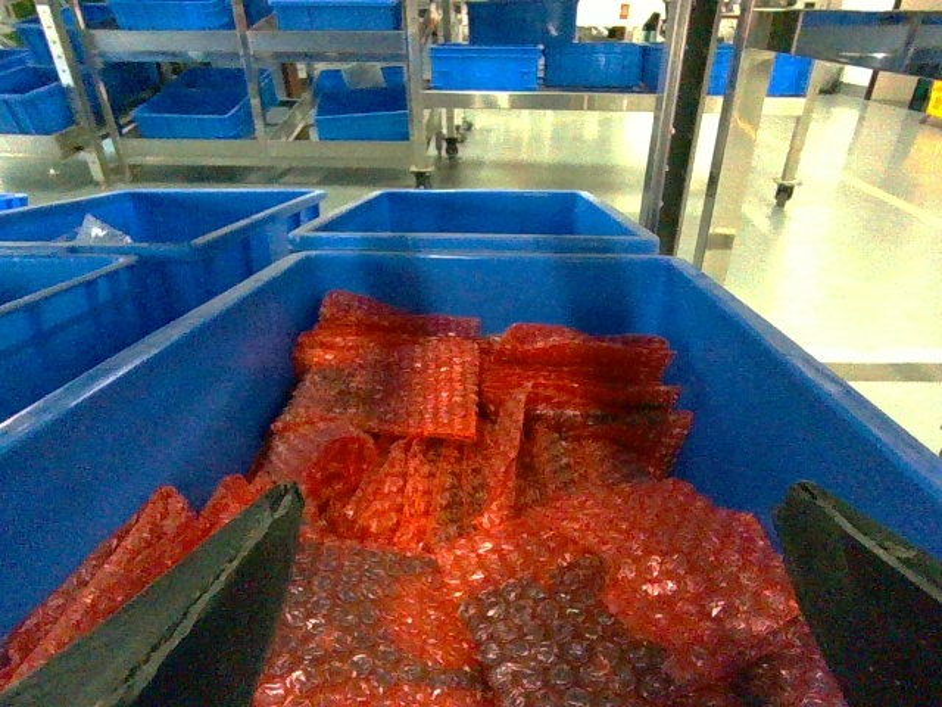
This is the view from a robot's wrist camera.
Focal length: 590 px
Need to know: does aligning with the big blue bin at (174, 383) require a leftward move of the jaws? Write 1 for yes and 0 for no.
1
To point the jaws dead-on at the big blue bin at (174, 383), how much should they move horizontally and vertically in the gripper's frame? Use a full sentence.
The in-plane displacement from the gripper axis to the big blue bin at (174, 383) amounts to 0.176 m to the left and 0.095 m down.
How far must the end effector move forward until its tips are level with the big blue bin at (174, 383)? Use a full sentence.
The remaining forward travel before the fingers are even with the big blue bin at (174, 383) is 0.188 m.
